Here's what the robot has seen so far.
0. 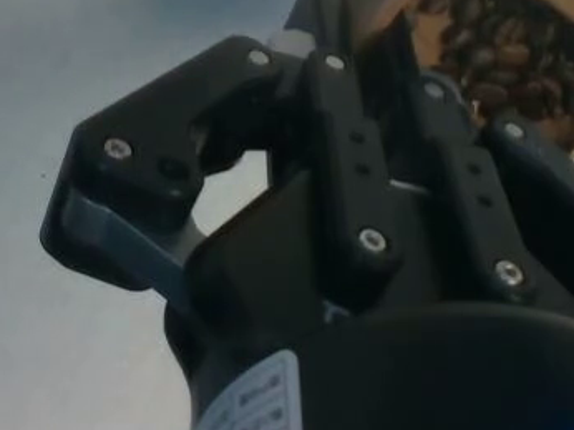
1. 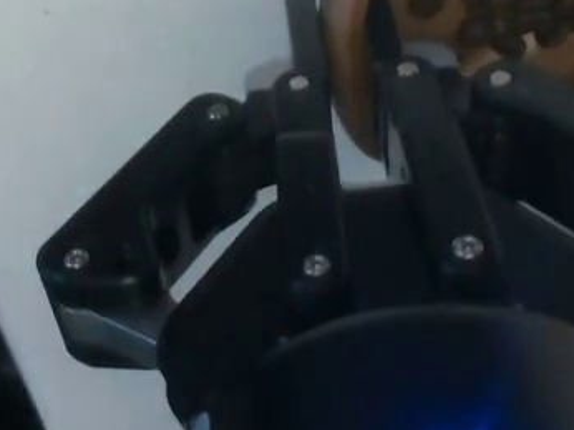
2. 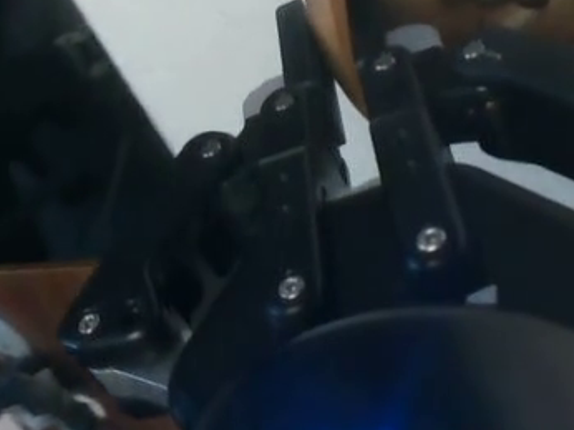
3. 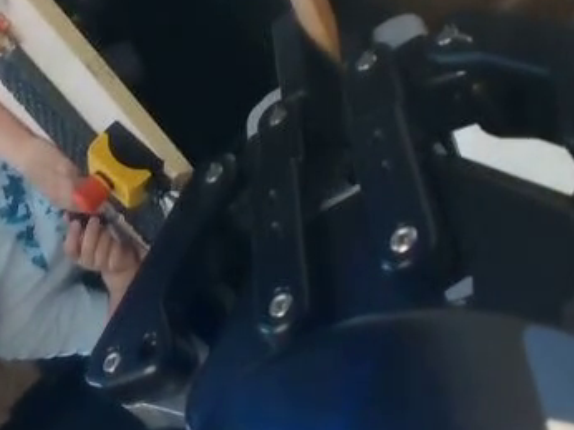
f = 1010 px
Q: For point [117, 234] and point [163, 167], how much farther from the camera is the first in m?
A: 0.340
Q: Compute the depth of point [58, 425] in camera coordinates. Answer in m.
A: 2.944
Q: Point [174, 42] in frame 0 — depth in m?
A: 0.353
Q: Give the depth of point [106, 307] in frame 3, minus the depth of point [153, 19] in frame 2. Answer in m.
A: 1.198
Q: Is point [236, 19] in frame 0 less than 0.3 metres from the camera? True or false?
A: false
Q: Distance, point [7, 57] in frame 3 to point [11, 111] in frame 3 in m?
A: 0.242
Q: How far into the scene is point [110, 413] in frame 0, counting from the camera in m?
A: 0.463
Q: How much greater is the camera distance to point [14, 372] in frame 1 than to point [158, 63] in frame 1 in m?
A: 0.154
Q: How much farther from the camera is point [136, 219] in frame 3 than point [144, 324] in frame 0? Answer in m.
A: 0.912
